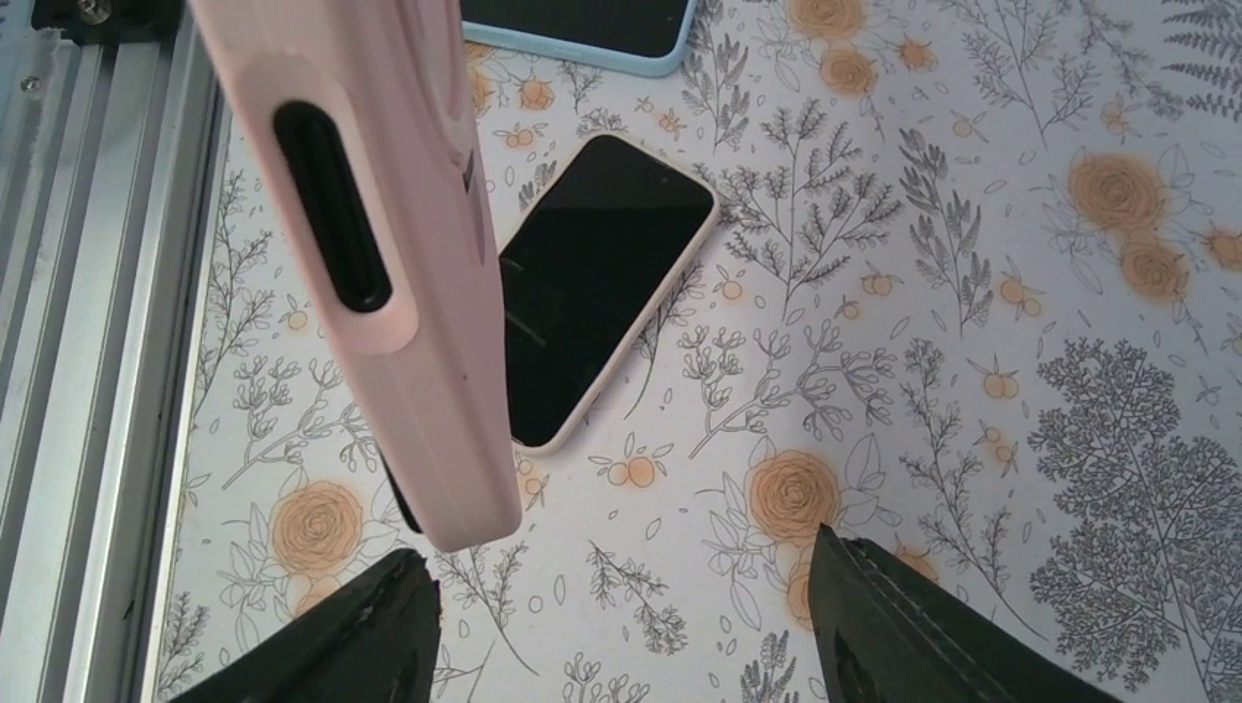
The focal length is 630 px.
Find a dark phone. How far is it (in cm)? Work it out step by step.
Pixel: (610, 227)
Edge pixels: (510, 243), (630, 328)
Span in the image = sqrt((630 - 510)**2 + (328 - 243)**2) = 147 px
Physical span ~ 6.8 cm
Distance = focal length * physical span / span in the image = 630 * 6.8 / 147 = 29.1 cm
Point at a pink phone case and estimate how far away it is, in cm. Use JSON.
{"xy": [363, 59], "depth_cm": 5.0}
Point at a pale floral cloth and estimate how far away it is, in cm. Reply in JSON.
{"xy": [933, 369], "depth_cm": 28.1}
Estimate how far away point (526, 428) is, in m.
0.265
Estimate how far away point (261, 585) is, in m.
0.260
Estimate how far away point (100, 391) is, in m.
0.282
